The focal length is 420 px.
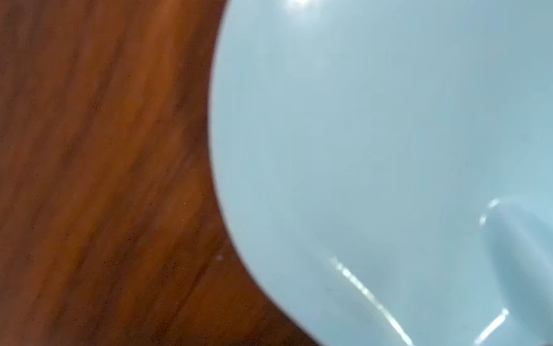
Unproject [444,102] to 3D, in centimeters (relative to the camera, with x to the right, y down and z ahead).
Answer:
(2.7, -1.0, 7.3)

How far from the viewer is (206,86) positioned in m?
0.074

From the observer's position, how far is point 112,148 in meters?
0.077

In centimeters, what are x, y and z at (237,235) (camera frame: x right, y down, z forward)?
(-0.7, 1.1, 7.7)

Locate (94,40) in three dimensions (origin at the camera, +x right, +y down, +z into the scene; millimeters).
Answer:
(-31, -21, 72)

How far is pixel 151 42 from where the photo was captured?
7.2 cm

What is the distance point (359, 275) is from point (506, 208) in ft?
0.093

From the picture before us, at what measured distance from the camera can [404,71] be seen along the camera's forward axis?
0.071 metres

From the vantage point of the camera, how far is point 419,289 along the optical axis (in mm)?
86

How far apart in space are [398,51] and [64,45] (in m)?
0.055

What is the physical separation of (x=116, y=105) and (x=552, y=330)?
91 millimetres

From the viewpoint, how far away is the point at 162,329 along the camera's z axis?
8.7 cm

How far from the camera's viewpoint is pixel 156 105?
0.246ft

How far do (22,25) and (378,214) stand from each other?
7.0 cm

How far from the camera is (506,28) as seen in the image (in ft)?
0.229

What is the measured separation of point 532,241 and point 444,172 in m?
0.021

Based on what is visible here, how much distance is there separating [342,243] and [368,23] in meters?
0.036

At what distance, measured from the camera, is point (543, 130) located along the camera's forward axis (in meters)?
0.076
